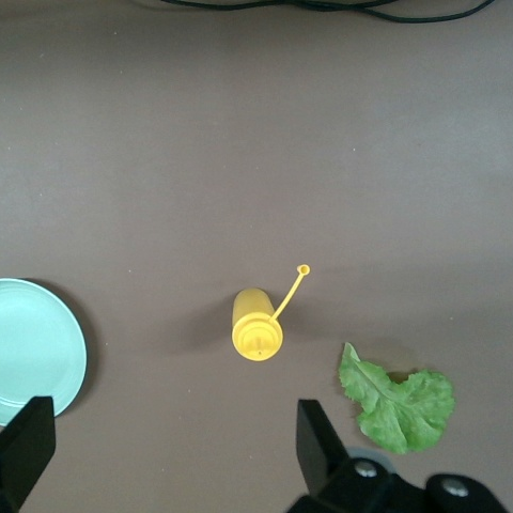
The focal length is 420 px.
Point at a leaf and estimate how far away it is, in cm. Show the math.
Position in the image: (404, 416)
Edges: (344, 389), (446, 422)
Apparent span = √((446 − 344)² + (422 − 389)²) = 107 px
Physical span ≈ 13.8 cm
Depth = focal length × physical span ÷ apparent span = 420 × 13.8 ÷ 107 = 54.2 cm
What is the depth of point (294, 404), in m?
0.542
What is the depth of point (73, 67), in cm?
51.2
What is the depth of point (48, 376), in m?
0.551
